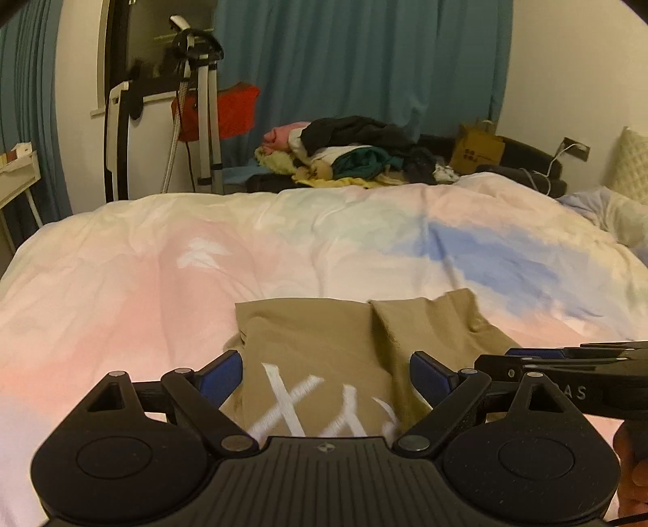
- viewer distance to the bed at (162, 259): 29.3 cm
- more distant of the surface at (190, 60) / the surface at (544, 243): The surface at (190, 60)
- sensor-to-tan shirt at (344, 356) distance: 20.4 cm
- depth to the surface at (565, 260): 39.7 cm
